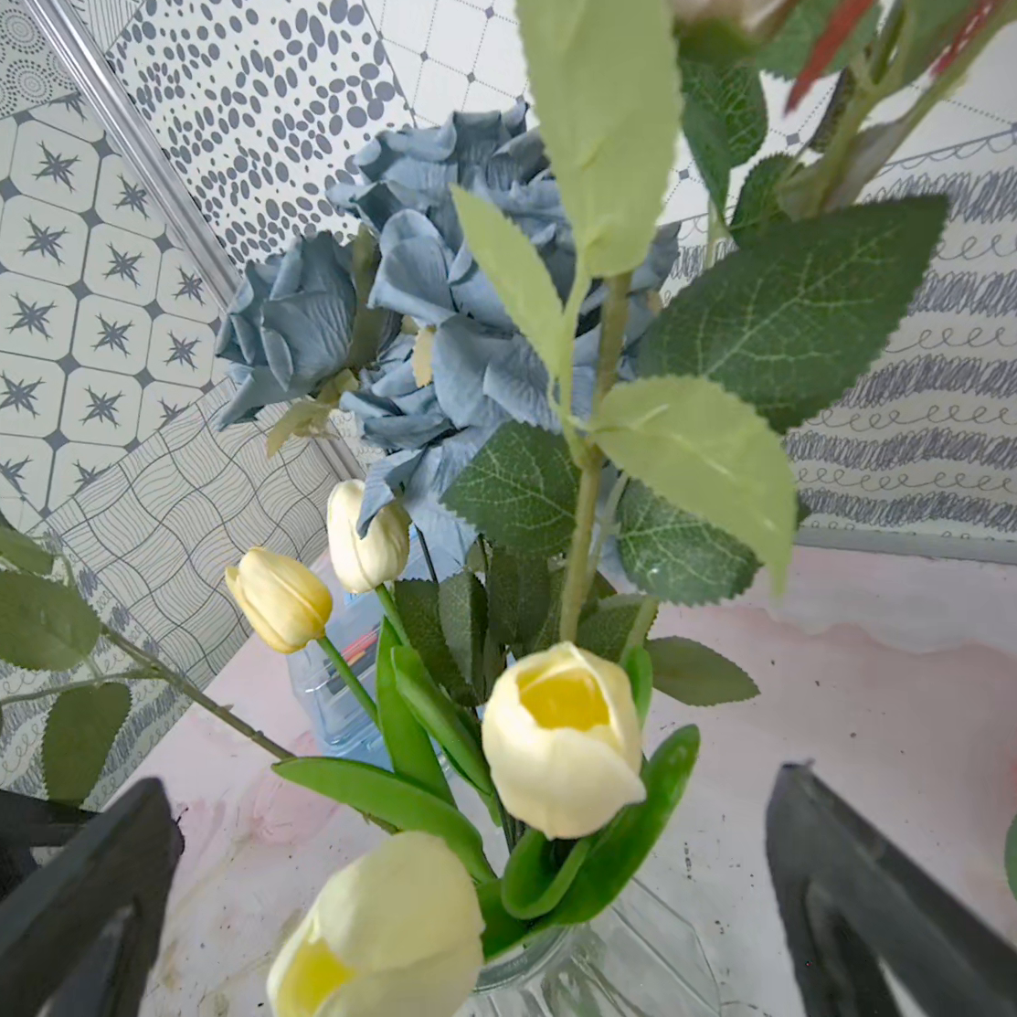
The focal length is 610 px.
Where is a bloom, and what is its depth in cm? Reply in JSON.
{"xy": [380, 954], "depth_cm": 10.9}
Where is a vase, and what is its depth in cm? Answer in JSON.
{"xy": [624, 965], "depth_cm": 34.0}
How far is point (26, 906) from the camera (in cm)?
6.9
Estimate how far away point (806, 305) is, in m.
0.128
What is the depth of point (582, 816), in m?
0.120
